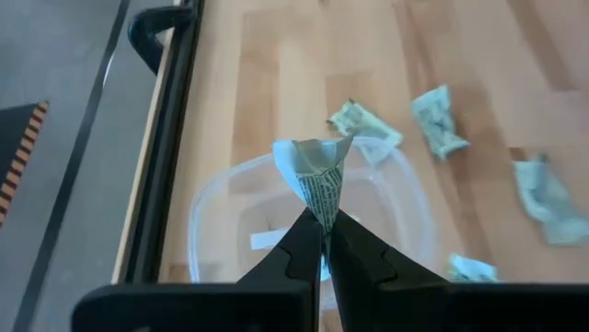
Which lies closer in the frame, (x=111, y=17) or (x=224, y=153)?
(x=224, y=153)

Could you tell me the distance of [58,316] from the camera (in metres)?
1.17

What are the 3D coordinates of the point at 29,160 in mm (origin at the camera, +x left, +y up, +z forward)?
(1417, 48, 1562)

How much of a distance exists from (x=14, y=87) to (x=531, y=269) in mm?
2601

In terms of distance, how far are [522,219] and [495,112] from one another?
0.281ft

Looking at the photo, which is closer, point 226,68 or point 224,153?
point 224,153

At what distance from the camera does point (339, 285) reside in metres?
0.09

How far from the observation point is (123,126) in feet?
5.00

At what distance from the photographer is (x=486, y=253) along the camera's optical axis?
0.19m

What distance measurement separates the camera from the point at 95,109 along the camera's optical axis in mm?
1624

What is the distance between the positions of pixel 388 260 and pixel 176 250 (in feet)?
0.70

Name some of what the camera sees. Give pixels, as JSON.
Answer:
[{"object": "clear plastic bin", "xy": [216, 207]}, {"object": "crumpled green-and-white Stevia packet", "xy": [317, 171]}]

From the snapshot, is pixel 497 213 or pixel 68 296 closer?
pixel 497 213

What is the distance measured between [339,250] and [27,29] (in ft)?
9.66

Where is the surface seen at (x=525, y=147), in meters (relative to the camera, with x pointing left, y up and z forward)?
(-0.167, 0.016, 0.216)

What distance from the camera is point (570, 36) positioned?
0.25 metres

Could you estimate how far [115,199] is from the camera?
1348 mm

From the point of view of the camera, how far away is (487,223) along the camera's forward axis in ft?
0.66
